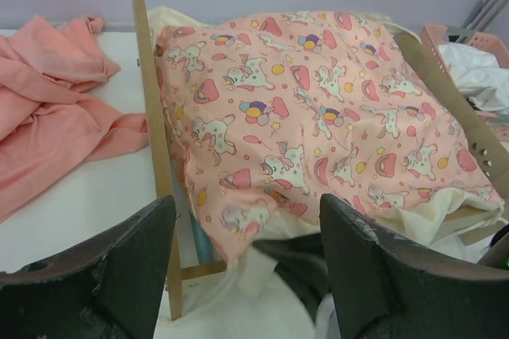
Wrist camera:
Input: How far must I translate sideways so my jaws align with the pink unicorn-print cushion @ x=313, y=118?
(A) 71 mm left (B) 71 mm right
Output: B
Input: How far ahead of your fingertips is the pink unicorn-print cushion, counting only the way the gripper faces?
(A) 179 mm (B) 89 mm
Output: A
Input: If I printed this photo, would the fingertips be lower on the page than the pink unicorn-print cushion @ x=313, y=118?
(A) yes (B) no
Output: A
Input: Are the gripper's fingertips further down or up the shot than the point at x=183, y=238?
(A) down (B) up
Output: B
